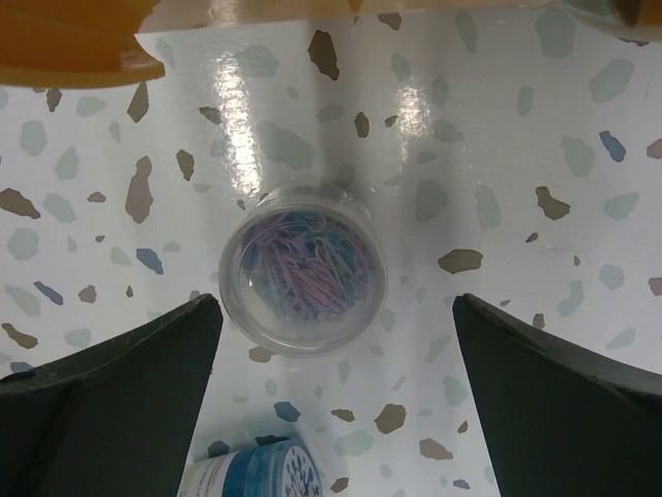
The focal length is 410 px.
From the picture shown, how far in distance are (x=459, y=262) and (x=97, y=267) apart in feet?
0.578

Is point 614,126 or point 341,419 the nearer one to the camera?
point 614,126

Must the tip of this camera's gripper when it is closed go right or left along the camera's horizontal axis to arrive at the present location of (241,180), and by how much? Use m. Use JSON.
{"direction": "left", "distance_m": 0.042}

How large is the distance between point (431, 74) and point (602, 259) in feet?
0.387

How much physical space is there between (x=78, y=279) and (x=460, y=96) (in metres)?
0.199

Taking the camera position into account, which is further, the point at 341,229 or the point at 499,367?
the point at 341,229

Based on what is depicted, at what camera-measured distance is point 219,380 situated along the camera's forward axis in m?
0.219

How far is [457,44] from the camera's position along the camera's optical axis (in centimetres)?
16.2

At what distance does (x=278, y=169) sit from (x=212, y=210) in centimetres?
3.7

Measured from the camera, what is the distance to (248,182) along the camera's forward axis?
18.3 cm

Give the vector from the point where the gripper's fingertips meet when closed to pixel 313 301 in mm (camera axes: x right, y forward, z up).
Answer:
(-9, 20, -2)

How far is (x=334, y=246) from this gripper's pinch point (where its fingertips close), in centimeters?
2.6

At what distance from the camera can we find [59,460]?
6.6 cm

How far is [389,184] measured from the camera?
182 millimetres

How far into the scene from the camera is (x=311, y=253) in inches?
6.42

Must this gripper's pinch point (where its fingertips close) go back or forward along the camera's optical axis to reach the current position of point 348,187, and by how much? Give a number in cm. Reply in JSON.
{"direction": "forward", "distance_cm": 3.3}

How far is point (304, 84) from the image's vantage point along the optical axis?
6.64 inches

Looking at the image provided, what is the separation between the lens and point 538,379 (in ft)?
0.294

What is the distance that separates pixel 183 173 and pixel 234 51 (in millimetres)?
57

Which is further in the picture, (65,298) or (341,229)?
(65,298)

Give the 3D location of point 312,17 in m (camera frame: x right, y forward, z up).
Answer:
(-0.010, 0.160, 0.094)

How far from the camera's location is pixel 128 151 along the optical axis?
18.0cm

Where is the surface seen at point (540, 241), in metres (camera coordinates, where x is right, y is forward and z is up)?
(0.094, 0.189, 0.006)

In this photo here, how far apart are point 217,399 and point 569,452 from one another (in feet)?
0.617

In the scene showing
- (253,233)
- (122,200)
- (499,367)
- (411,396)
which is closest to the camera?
(499,367)

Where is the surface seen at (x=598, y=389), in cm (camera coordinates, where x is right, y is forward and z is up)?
(4.4, 6.9, -2.3)

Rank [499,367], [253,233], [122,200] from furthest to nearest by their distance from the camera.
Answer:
[122,200] → [253,233] → [499,367]
